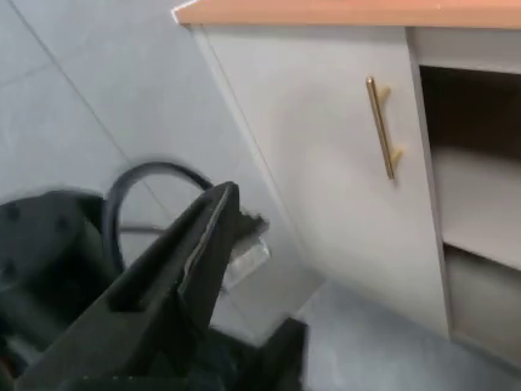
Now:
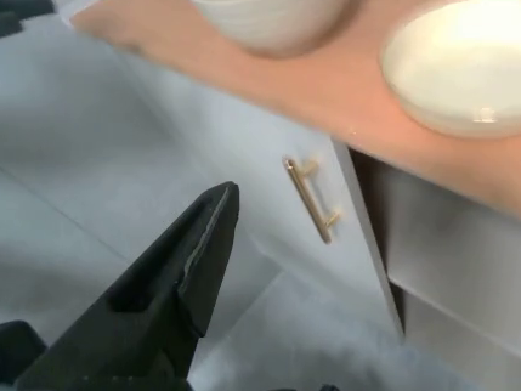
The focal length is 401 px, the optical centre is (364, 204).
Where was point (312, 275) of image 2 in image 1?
[360, 267]
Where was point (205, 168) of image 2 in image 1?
[268, 156]
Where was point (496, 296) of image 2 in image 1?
out of view
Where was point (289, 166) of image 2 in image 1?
[370, 85]
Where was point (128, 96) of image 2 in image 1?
[210, 87]
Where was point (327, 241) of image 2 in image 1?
[392, 178]
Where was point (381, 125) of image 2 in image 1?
[462, 2]
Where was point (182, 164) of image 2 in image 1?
[246, 157]
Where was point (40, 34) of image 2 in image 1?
[155, 26]
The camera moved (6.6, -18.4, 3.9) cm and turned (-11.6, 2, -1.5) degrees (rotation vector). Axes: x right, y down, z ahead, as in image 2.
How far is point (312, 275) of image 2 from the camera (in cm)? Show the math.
Match in image 1: (360, 267)
Lens distortion: small
Corrected for the turn = (360, 267) rotated by (11.6, -2, 1.5) degrees = (345, 185)
Shift in y = 185 − 275 = -90 px
Pixels from centre = 185 − 204 = -19 px
Depth = (focal length × move down − pixels from centre × move ahead) / shift = (401 × (-18.4) − (-19) × 3.9) / (-90) = (-7378.4 − (-74.1)) / (-90) = -7304.3 / (-90) = 81.2 cm
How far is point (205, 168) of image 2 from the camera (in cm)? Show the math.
Match in image 1: (268, 156)
Lens distortion: small
Corrected for the turn = (268, 156) rotated by (11.6, -2, 1.5) degrees = (251, 67)
Shift in y = 67 − 168 = -101 px
Pixels from centre = 67 − 204 = -137 px
Depth = (focal length × move down − pixels from centre × move ahead) / shift = (401 × (-18.4) − (-137) × 3.9) / (-101) = (-7378.4 − (-534.3)) / (-101) = -6844.1 / (-101) = 67.8 cm
